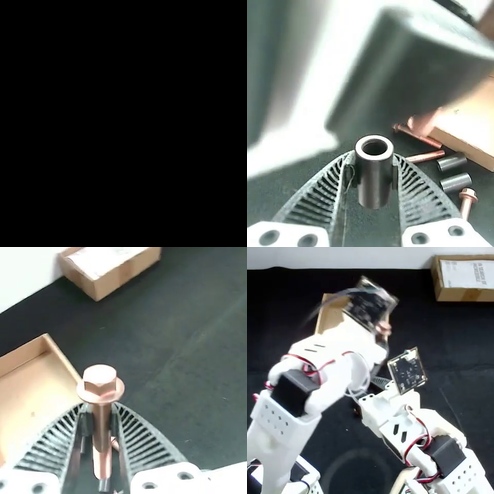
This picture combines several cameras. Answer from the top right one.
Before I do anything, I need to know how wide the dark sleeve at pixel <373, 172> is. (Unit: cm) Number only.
2.0

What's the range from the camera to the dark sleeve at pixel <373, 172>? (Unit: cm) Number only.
11.9

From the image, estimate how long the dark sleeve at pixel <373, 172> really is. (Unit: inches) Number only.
1.7

